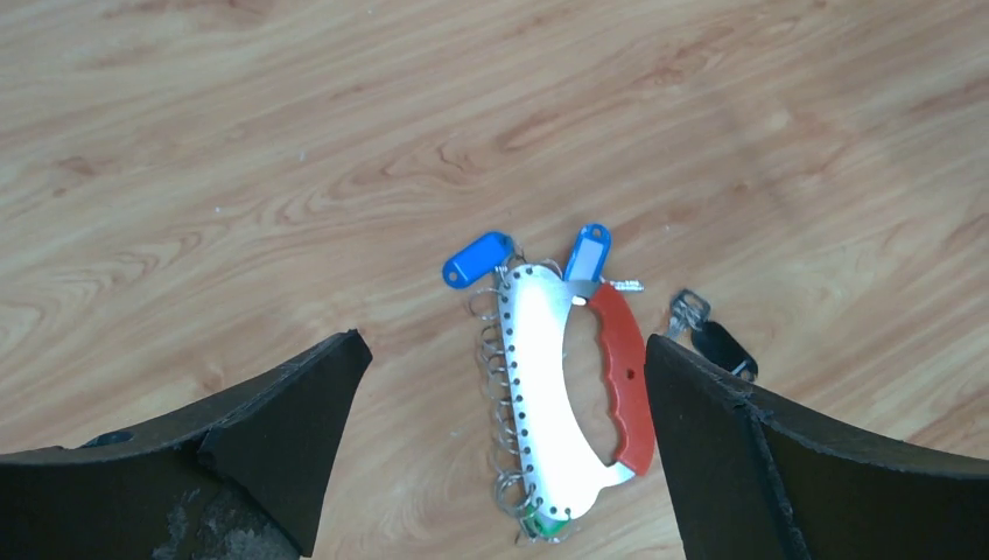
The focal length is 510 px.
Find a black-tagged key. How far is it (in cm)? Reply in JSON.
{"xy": [715, 344], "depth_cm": 31.6}
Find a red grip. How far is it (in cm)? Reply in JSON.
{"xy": [623, 344], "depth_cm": 31.3}
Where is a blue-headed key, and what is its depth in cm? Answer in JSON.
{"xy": [485, 253], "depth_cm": 32.2}
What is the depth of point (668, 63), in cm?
37.4
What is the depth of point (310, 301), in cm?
31.5
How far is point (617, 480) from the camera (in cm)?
29.4
